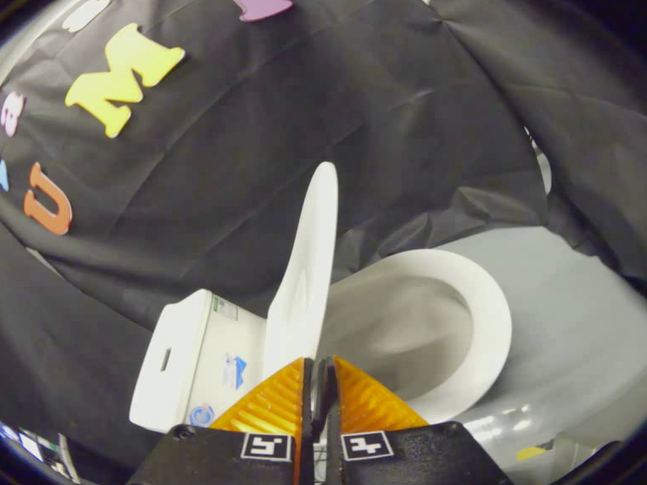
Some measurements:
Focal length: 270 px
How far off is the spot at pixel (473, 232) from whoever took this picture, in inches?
32.8 in.

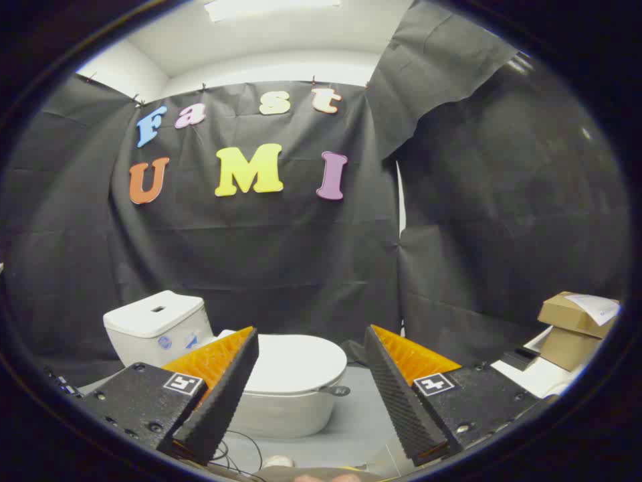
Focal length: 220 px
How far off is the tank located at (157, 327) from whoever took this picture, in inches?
15.0 in.

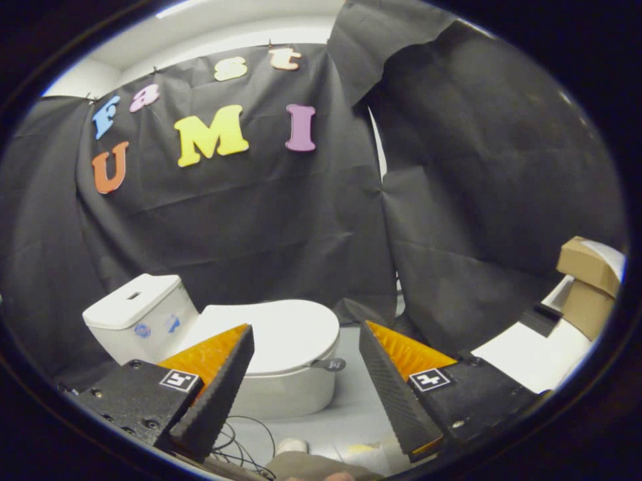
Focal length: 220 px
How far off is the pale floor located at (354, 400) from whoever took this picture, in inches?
19.6 in.

